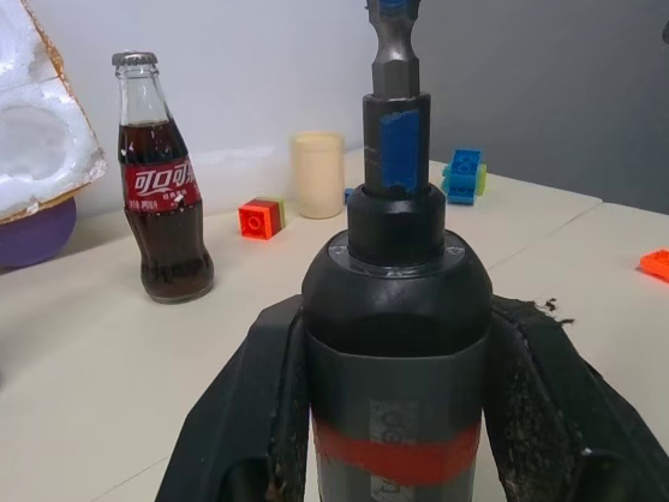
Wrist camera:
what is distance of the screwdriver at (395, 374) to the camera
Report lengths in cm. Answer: 7.3 cm
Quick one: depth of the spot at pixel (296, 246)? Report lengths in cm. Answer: 48.0 cm
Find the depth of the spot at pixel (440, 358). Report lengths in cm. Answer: 7.3 cm
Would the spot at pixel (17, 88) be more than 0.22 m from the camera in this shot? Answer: yes
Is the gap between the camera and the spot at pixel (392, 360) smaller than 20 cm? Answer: yes
